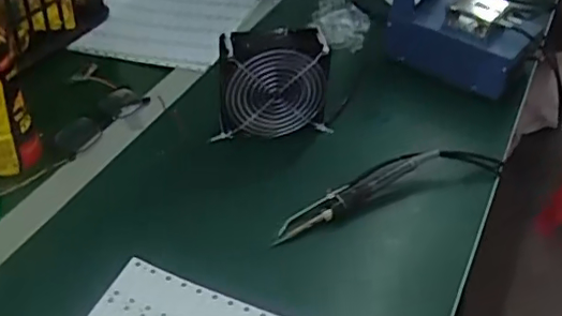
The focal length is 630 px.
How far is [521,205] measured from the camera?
1.568 m

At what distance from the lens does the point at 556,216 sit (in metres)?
1.711

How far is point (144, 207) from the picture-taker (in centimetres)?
69.5

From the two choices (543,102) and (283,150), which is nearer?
(283,150)

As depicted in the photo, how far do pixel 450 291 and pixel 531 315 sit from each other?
3.182 feet

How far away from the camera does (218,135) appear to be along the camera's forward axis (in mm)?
743

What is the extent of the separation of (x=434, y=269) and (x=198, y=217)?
0.295m

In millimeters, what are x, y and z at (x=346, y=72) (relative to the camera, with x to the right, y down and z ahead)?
(91, -118, 873)

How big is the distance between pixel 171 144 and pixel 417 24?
39.7 cm

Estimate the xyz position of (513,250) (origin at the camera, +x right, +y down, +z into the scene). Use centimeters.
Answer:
(58.6, 23.3, 158.4)

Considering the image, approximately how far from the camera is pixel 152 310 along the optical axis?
54.9cm

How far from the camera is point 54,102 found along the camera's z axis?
2.887 feet

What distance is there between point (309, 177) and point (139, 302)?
11.54 inches

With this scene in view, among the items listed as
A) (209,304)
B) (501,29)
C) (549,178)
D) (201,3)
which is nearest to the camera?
(209,304)

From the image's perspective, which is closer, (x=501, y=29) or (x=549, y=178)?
(x=501, y=29)

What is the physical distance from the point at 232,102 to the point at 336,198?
0.171 meters

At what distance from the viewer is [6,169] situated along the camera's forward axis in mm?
686

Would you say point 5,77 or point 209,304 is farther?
point 5,77

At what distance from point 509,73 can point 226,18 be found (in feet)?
1.446

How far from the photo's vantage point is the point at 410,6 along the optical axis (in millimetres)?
890

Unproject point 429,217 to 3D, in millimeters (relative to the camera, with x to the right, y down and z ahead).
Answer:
(173, 70, 731)

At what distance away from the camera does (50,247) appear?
2.055 feet

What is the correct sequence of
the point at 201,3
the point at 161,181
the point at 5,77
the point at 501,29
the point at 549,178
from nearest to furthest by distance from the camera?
the point at 5,77
the point at 161,181
the point at 501,29
the point at 201,3
the point at 549,178
